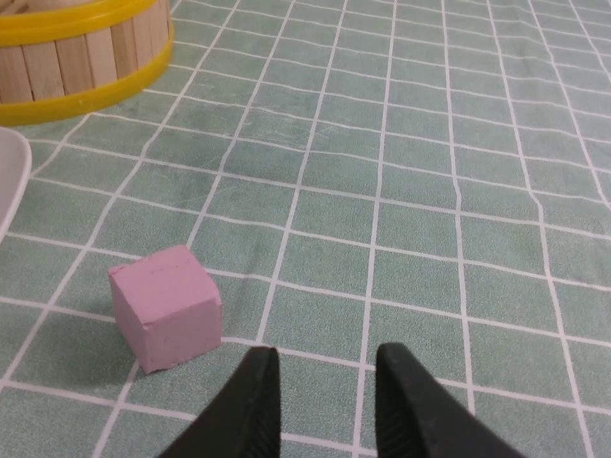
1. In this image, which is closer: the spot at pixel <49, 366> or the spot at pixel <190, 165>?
the spot at pixel <49, 366>
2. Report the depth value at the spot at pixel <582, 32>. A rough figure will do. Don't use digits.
twenty-one inches
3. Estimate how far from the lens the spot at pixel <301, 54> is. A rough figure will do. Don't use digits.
eighteen inches
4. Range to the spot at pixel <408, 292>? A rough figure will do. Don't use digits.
eleven inches
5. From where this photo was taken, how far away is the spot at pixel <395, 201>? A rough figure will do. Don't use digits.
thirteen inches
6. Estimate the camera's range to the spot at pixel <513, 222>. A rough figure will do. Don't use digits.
thirteen inches
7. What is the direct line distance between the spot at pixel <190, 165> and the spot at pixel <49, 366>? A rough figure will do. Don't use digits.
six inches
